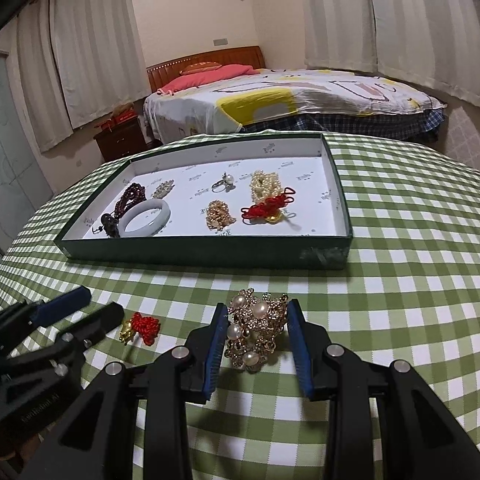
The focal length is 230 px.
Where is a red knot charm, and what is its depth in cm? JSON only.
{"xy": [269, 210], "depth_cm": 20.8}
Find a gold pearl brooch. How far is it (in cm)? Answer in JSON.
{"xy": [256, 328], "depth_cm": 11.4}
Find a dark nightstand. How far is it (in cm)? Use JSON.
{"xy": [119, 138], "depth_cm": 165.5}
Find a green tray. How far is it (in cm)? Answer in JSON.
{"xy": [204, 254], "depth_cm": 17.2}
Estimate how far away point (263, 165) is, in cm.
29.5
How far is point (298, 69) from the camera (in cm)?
175.1
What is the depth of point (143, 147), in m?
1.848
